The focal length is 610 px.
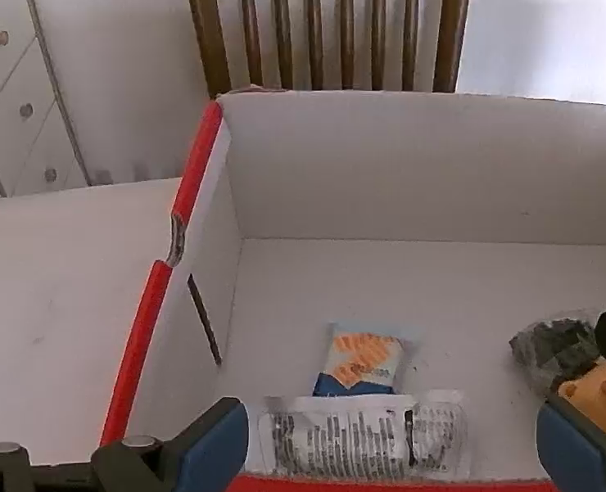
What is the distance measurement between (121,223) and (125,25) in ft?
2.33

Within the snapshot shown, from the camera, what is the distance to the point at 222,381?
0.33 metres

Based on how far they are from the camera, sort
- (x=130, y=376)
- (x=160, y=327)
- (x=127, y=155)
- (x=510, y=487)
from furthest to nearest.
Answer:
(x=127, y=155)
(x=160, y=327)
(x=130, y=376)
(x=510, y=487)

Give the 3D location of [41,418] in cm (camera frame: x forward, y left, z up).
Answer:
(32.0, 15.3, -9.6)

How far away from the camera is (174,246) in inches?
10.44

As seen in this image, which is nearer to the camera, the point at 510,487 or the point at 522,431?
the point at 510,487

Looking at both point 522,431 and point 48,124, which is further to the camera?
point 48,124

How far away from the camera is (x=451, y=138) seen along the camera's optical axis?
1.082 ft

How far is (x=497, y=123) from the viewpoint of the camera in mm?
318

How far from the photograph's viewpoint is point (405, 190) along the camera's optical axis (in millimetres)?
359

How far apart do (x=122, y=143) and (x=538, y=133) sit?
39.46 inches

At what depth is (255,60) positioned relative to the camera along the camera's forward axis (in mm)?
1018

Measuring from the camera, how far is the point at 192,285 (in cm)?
28.5

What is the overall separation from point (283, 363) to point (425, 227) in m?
0.12

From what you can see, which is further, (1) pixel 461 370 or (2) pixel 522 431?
(1) pixel 461 370

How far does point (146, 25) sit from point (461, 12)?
0.54 metres

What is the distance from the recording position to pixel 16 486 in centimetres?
8.2

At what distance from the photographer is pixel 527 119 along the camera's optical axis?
315mm

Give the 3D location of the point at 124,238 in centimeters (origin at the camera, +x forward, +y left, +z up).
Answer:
(41.5, 12.5, 0.5)

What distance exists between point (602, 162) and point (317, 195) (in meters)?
0.17

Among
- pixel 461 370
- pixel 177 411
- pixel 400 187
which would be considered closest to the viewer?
pixel 177 411

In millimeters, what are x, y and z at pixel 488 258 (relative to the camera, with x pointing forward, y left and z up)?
(376, -117, -8)

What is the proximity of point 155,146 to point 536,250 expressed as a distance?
0.95 metres
